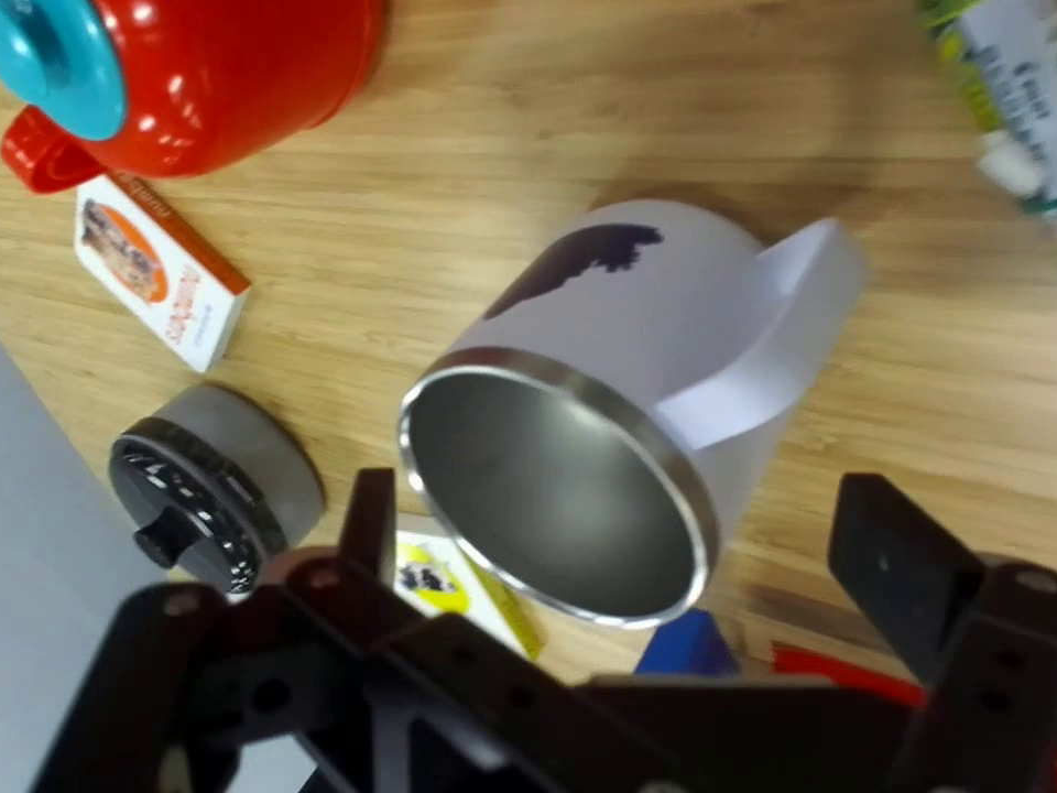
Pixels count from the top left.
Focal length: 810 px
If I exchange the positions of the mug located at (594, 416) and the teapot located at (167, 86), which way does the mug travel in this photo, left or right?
left
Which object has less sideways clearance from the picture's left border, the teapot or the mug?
the teapot
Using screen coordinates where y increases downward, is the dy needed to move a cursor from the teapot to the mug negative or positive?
positive
